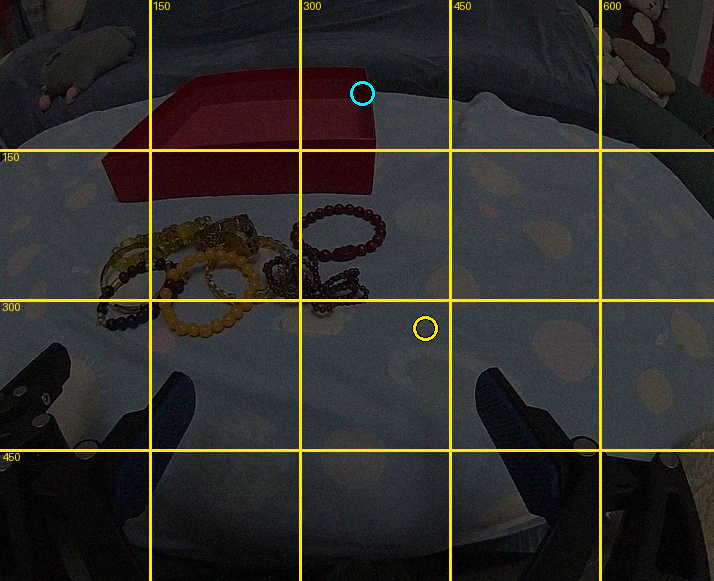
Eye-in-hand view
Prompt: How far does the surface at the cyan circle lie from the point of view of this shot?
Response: 16.2 inches.

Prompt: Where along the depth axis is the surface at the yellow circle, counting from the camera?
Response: It's roughly 7.6 inches from the lens.

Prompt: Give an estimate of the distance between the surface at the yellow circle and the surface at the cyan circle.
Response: That's roughly 14.0 inches.

